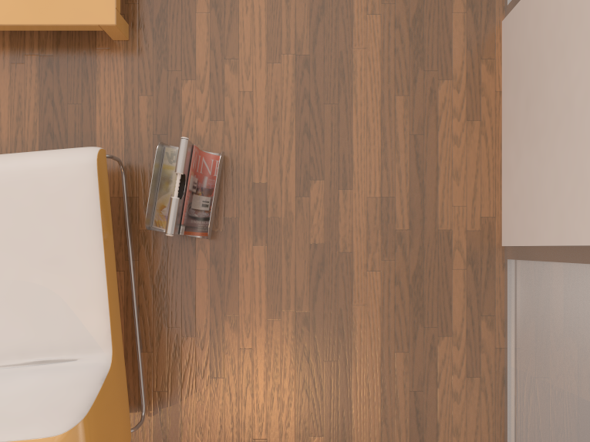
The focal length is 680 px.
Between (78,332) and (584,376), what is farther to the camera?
(78,332)

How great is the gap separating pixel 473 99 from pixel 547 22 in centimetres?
42

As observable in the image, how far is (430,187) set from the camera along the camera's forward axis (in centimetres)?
213

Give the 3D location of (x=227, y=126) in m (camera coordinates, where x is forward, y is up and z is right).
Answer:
(2.15, 0.30, -0.21)

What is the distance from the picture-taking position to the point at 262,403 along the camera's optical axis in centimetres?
211

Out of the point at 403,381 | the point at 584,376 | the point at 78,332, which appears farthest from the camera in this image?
the point at 403,381

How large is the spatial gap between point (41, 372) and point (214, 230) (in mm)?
668

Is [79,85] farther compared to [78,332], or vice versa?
[79,85]

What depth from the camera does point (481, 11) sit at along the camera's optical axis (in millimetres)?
2149

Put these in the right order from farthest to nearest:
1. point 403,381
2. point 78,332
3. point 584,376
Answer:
point 403,381
point 78,332
point 584,376

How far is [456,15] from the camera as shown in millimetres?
2150

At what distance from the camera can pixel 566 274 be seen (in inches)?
64.6

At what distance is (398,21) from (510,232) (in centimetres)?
74

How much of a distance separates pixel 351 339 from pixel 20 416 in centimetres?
99

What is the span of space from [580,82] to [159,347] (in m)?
1.41

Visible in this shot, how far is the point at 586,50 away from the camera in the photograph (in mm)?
1494

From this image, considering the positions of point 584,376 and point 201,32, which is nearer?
point 584,376

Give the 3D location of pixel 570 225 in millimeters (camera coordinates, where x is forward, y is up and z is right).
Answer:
(1570, -11, 636)

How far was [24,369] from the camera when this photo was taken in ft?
5.75

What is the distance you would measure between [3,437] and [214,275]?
0.81m

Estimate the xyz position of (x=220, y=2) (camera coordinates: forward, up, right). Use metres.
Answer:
(2.16, 0.68, -0.23)

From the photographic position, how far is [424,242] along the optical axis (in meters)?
2.12

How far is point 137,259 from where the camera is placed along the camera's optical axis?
2.14 metres
